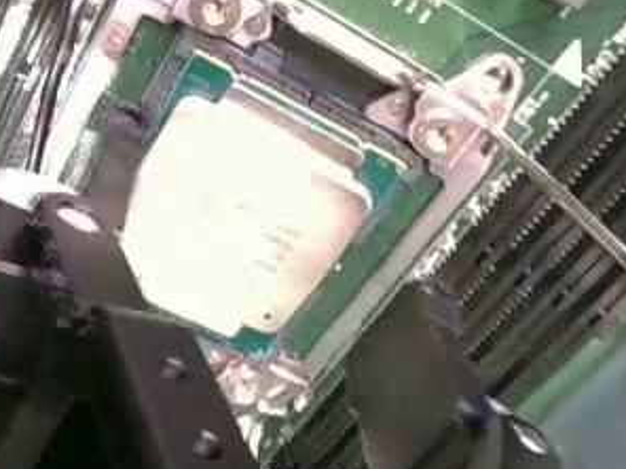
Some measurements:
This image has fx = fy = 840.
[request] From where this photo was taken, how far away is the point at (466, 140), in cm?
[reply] Roughly 15.7 cm
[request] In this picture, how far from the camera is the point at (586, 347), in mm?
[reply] Roughly 190 mm
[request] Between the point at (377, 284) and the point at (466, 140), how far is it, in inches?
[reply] Roughly 1.5 in
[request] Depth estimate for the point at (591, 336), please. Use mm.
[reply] Roughly 189 mm
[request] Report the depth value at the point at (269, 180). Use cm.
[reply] Roughly 15.6 cm
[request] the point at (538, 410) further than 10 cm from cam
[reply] Yes
